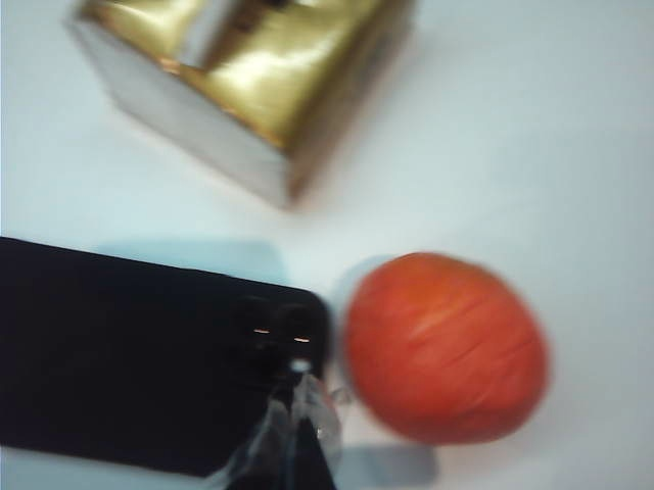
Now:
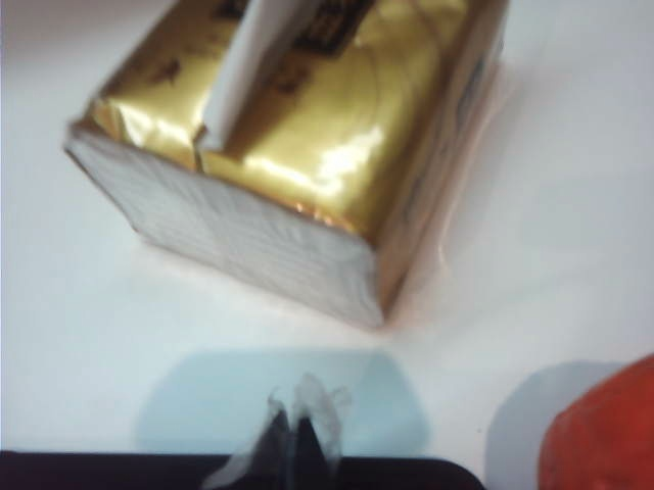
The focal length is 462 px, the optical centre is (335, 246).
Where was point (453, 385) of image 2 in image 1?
[321, 251]
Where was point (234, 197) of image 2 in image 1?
[197, 101]
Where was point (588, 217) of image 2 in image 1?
[439, 161]
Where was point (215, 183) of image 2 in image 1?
[185, 88]
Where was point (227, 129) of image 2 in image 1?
[199, 53]
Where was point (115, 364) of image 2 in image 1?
[89, 195]
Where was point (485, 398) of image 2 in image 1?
[339, 262]
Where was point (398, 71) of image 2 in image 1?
[324, 35]
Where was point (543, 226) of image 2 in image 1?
[408, 160]
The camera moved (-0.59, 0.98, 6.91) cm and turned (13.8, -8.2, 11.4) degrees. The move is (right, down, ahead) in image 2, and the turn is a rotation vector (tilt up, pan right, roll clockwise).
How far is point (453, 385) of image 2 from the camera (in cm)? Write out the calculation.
Match in image 1: (321, 251)
Lens distortion: small
Without the rotation = (321, 251) rotated by (-13.8, 8.2, -11.4) degrees = (401, 361)
Disparity in x = 401 - 453 = -52 px
Pixels from centre = 401 - 335 = 66 px
Depth = (focal length * move right - pixels from centre * move ahead) / disparity = (462 * (-0.59) - 66 * 6.91) / (-52) = (-272.58 - 456.06) / (-52) = -728.64 / (-52) = 14.0 cm
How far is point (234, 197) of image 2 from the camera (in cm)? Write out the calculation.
Match in image 1: (197, 101)
Lens distortion: small
Without the rotation = (197, 101) rotated by (-13.8, 8.2, -11.4) degrees = (257, 240)
Disparity in y = 240 - 197 = 43 px
Pixels from centre = 240 - 246 = -6 px
Depth = (focal length * move down - pixels from centre * move ahead) / disparity = (462 * 0.98 - (-6) * 6.91) / 43 = (452.76 - (-41.46)) / 43 = 494.22 / 43 = 11.5 cm
